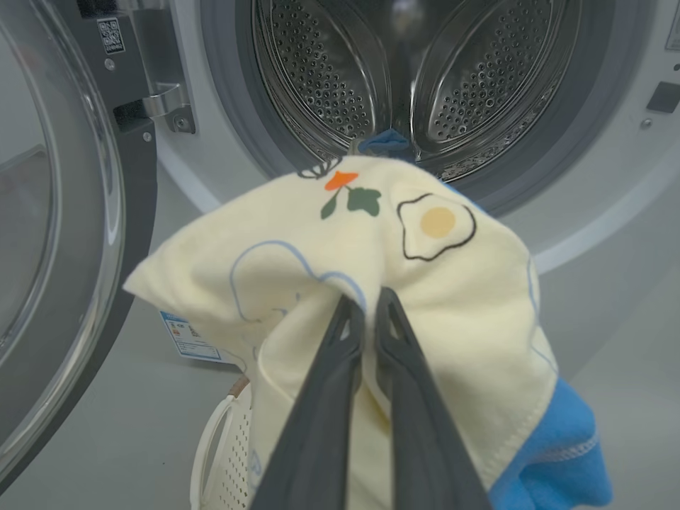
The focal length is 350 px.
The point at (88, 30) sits 0.21 metres from the camera.
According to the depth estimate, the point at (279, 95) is 0.32 metres from the camera.
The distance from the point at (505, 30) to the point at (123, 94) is 0.29 metres.
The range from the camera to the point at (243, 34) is 0.26 metres.
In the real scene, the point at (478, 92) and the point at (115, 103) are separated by 0.29 metres, point to point.
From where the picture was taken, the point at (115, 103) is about 0.24 metres away.
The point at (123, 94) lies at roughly 0.25 metres from the camera.
